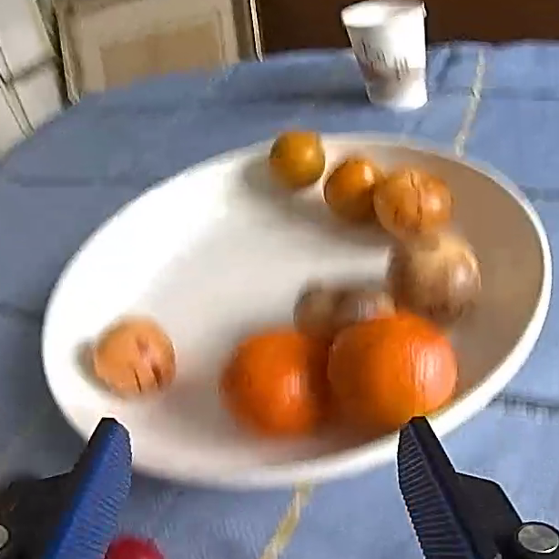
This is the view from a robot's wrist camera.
**Question:** Tallying items from right to left across the image, does the mottled tan fruit located at [134, 358] get tallied before the paper cup located at [387, 29]?
**Answer:** no

**Question:** If you listed the objects in the order a Hebrew reader scans a line, which comes last, the mottled tan fruit located at [134, 358] or the paper cup located at [387, 29]?
**Answer:** the mottled tan fruit

**Question:** Suppose a haze effect is added that grows stronger toward the top of the picture; which of the paper cup located at [387, 29] or the mottled tan fruit located at [134, 358] looks hazier?
**Answer:** the paper cup

**Question:** If an ultrasonic sensor beside the lens pinged both, which echo would return first: the paper cup located at [387, 29] or the mottled tan fruit located at [134, 358]?
**Answer:** the mottled tan fruit

